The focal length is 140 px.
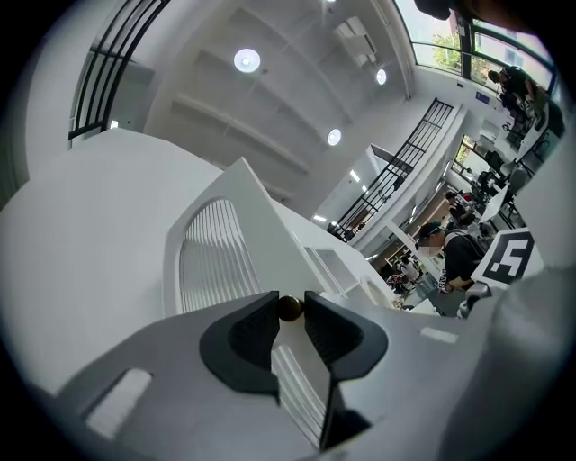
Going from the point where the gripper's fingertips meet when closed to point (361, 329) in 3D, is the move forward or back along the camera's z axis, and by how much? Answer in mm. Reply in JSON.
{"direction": "back", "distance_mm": 60}

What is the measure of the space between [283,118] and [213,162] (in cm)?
251.2

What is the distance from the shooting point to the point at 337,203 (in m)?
6.04

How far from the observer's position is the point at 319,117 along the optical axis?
3.69 metres

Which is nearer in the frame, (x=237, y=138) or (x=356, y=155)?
(x=237, y=138)

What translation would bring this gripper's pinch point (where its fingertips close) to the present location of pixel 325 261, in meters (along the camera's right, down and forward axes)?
(0.261, 0.194, 0.877)

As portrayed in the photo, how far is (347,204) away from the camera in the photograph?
20.725ft

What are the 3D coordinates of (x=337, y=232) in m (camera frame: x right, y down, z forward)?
(1.887, 0.154, 5.119)

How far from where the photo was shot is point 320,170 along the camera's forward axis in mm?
5083

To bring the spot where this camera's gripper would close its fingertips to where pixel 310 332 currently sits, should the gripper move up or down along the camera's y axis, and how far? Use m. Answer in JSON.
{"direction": "down", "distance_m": 0.031}

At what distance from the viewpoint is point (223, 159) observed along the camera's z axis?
363.8 centimetres

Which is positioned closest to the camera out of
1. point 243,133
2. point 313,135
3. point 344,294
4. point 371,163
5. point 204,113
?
point 344,294

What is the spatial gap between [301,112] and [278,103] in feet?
2.47

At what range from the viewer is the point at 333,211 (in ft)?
20.49

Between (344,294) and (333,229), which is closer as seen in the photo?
(344,294)

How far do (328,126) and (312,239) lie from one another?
4631 millimetres

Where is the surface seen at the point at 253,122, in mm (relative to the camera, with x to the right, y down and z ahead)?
(-1038, -3069, 3237)

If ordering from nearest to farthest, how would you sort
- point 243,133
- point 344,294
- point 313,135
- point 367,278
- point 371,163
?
point 344,294 → point 367,278 → point 243,133 → point 313,135 → point 371,163

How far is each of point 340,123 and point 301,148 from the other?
1.80 metres

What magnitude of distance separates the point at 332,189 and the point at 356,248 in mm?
2593

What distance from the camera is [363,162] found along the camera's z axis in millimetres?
4947

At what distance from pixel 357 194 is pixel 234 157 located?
18.292ft

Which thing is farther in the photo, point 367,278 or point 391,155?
point 391,155

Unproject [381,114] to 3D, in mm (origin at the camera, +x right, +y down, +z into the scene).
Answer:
(3316, -4140, 3479)

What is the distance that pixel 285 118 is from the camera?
3464 millimetres

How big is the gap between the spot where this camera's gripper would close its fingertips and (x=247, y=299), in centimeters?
4.3

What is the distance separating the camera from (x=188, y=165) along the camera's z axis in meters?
1.09
